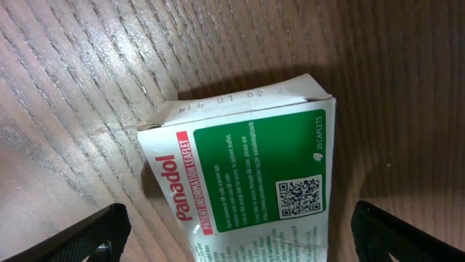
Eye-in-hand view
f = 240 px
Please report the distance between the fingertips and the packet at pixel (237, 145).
approx 4 cm
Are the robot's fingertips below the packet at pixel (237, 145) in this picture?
yes
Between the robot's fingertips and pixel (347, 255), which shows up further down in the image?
pixel (347, 255)
